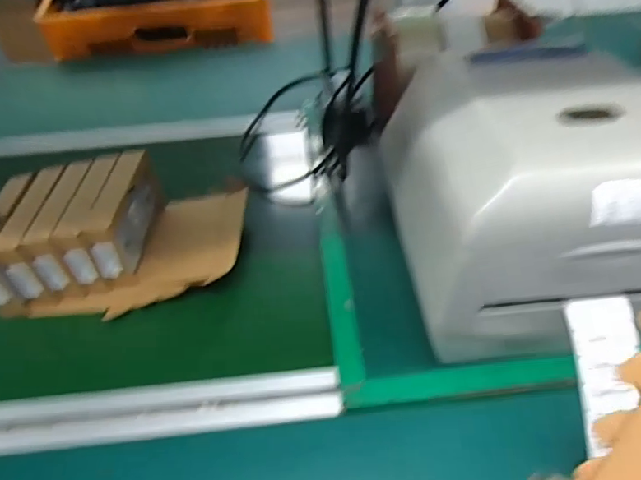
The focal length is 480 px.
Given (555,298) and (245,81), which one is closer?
(555,298)

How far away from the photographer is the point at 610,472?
22.4cm

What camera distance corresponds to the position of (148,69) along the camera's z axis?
34.16 inches

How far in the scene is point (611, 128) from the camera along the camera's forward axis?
31.4 cm

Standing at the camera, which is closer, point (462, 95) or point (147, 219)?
point (462, 95)

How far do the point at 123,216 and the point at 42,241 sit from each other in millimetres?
73

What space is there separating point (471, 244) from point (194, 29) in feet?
2.71

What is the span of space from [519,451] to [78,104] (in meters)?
0.73

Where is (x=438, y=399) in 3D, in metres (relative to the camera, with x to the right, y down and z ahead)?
(0.095, 0.129, 0.387)

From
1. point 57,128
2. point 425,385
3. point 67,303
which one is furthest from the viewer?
point 57,128

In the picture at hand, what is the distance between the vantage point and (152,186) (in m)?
0.54

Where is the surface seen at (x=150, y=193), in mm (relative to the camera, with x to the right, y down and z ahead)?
(-187, -51, 532)

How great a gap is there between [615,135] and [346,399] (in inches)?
10.54

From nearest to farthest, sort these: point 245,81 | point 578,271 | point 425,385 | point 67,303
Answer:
1. point 578,271
2. point 425,385
3. point 67,303
4. point 245,81

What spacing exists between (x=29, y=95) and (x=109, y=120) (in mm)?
109

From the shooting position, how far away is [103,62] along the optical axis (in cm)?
88.3

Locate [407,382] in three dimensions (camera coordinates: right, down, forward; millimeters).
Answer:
(70, 115, 387)

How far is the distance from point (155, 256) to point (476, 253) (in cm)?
33.9

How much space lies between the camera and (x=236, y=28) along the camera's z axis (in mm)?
956

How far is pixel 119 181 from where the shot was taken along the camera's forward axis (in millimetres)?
496

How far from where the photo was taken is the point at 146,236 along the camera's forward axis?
1.713 feet

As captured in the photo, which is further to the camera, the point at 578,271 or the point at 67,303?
the point at 67,303

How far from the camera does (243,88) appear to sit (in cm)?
92.7
